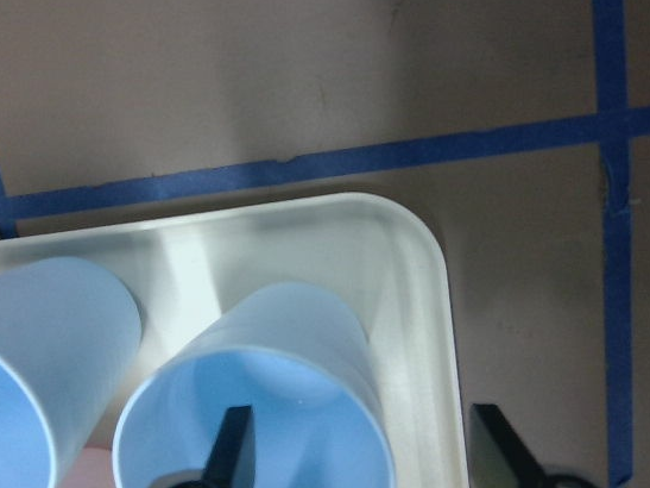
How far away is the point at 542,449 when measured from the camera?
12.9 cm

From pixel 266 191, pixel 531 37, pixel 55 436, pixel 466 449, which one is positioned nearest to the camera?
pixel 55 436

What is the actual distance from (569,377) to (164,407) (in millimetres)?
158

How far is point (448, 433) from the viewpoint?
23.3cm

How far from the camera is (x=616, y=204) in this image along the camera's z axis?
203 millimetres

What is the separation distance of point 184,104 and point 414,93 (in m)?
0.086

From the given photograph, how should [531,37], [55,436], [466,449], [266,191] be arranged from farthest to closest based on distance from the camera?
[466,449], [266,191], [531,37], [55,436]

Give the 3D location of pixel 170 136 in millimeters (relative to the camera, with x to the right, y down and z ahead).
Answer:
(-60, -42, 211)

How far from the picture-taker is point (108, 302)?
210 mm

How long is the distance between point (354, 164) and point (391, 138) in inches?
0.66

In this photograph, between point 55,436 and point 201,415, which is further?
point 201,415

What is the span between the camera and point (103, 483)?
9.79 inches

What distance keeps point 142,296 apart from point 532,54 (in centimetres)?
17.6

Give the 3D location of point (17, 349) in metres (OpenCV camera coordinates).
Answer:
(-0.089, 0.030, 0.159)

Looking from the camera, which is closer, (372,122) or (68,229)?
(372,122)

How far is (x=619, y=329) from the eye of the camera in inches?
8.55

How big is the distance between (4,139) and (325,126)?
0.129 metres

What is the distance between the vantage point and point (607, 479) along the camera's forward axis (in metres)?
0.236

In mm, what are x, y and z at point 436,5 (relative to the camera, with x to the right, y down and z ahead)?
(39, -82, 190)

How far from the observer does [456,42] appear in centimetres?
19.2

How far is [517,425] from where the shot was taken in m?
0.233

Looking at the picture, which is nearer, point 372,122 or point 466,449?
point 372,122

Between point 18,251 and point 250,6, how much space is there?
137 mm
